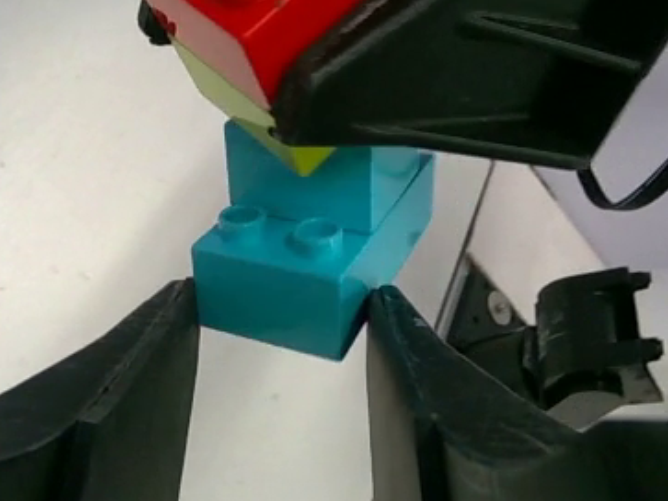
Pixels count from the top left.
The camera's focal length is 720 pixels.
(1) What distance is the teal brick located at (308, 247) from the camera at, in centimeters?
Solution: 13.4cm
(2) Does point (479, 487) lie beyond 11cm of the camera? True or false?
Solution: False
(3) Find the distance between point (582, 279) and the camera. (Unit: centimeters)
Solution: 46.9cm
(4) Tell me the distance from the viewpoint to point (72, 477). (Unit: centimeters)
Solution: 7.1cm
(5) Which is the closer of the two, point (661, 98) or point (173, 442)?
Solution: Point (173, 442)
